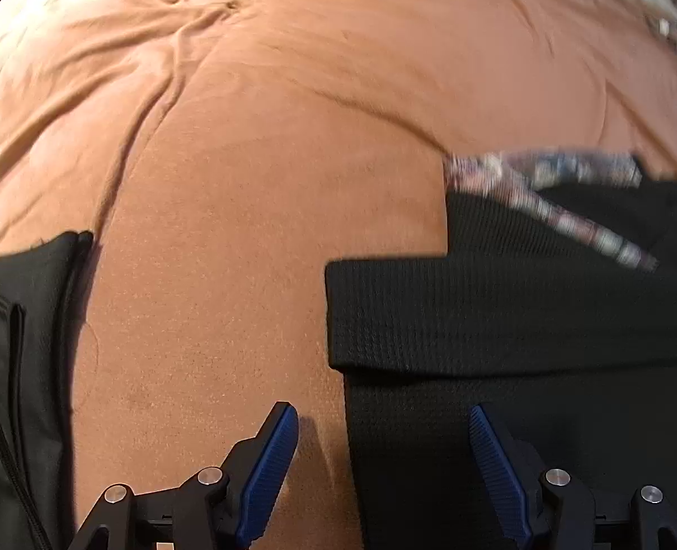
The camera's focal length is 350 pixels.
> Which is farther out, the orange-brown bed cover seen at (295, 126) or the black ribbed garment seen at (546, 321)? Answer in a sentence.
The orange-brown bed cover lies farther out.
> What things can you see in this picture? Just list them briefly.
Folded black fabric, patterned fabric, an orange-brown cover, gripper fingers
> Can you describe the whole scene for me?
A soft, wrinkled orange-brown cover fills most of the view, with a folded black textured cloth on the right and another piece of black fabric at the left edge. Some multicolored patterned fabric lies behind the folded black cloth. Two black gripper fingers with blue pads reach in from the bottom.
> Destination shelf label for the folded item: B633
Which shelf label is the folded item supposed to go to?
The folded item should go to the shelf labeled B633.
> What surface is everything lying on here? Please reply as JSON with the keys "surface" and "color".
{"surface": "soft, wrinkled fabric cover", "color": "orange-brown"}
